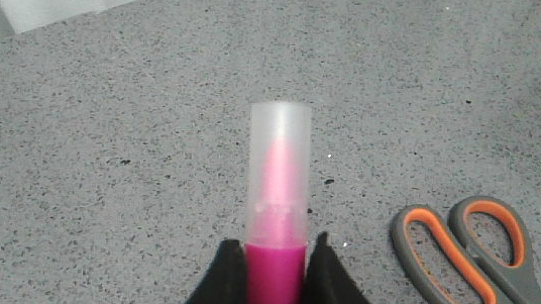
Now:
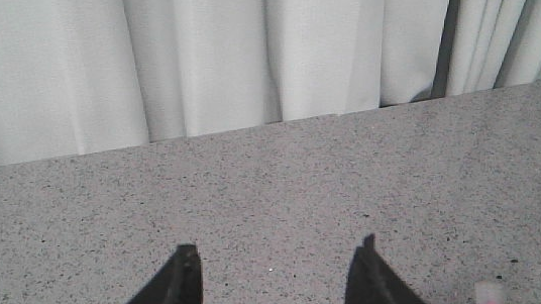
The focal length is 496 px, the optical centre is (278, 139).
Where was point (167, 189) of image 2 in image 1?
out of view
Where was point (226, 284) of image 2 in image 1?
out of view
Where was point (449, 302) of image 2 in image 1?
hidden
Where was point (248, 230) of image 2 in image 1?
out of view
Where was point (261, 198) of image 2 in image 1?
out of view
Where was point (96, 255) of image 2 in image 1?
out of view
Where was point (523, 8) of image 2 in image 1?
out of view
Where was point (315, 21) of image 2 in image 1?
out of view
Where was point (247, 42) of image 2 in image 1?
out of view
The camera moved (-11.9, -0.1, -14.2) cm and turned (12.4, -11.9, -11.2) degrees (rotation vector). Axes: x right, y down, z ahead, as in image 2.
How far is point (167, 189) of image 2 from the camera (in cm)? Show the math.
In image 1: out of view, so can't triangulate
Depth ≈ 47.0 cm
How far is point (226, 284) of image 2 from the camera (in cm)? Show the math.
In image 1: out of view, so can't triangulate
Depth ≈ 38.8 cm
